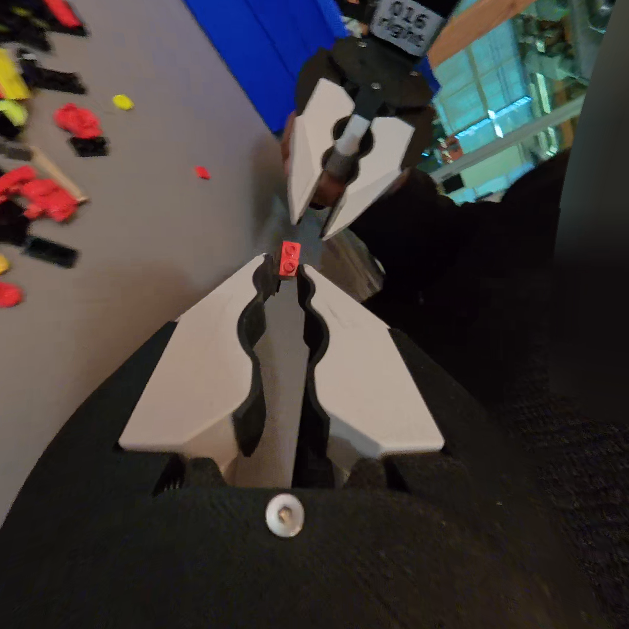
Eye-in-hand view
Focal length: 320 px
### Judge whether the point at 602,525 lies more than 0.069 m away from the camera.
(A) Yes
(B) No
(A)

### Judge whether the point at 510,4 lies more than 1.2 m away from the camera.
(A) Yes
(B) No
(A)

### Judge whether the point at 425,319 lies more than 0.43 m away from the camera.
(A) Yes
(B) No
(B)

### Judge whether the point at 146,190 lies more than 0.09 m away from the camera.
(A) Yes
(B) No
(A)

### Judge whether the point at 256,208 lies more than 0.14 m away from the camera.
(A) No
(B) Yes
(B)

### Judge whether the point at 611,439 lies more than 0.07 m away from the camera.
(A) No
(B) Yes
(B)

